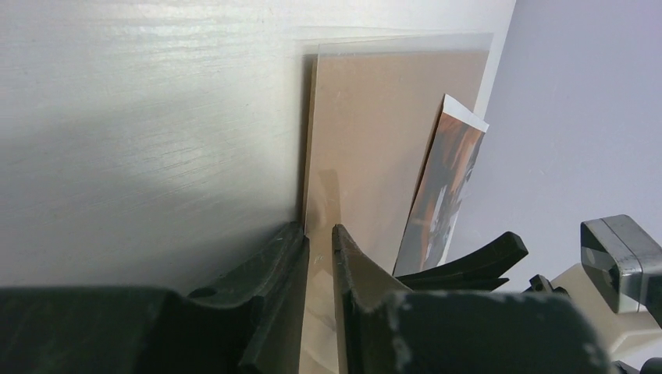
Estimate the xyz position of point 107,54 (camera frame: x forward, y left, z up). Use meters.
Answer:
(0.064, 0.042, 0.026)

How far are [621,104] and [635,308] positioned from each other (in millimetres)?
577

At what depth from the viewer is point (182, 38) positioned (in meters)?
0.075

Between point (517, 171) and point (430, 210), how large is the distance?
41.9 centimetres

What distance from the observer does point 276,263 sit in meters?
0.095

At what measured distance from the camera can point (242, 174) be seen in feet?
0.347

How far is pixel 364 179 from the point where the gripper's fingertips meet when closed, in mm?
60

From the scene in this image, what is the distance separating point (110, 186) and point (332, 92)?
92 mm

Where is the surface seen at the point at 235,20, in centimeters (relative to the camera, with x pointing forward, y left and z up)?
(8.6, 2.4, 4.4)

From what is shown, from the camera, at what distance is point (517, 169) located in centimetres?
70.6

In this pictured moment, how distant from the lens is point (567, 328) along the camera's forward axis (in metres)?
0.031

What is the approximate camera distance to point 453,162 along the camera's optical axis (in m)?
0.433

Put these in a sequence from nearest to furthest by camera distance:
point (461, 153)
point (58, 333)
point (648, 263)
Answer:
1. point (58, 333)
2. point (648, 263)
3. point (461, 153)

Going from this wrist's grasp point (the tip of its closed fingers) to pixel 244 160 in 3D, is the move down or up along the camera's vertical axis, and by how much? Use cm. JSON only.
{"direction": "up", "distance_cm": 2.7}

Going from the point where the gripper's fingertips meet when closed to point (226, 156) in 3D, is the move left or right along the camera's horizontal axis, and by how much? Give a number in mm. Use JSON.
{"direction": "left", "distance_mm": 25}

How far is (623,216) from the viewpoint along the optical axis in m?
0.191

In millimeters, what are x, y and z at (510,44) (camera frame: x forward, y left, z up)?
(635, -344, 280)

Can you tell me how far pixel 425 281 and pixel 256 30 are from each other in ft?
0.735

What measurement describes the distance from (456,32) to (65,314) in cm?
30.7

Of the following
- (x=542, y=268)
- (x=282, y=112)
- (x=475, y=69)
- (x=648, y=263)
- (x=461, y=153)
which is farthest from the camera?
(x=542, y=268)

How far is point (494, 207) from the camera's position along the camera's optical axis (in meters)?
0.757

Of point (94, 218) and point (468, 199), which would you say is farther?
point (468, 199)

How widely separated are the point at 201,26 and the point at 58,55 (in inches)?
1.22

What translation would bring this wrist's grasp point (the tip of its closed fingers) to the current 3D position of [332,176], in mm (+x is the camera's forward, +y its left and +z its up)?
(12, -7, 24)

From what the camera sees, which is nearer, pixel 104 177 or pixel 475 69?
pixel 104 177

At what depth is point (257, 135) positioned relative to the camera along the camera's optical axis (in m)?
0.107

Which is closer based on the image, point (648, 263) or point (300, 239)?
point (300, 239)
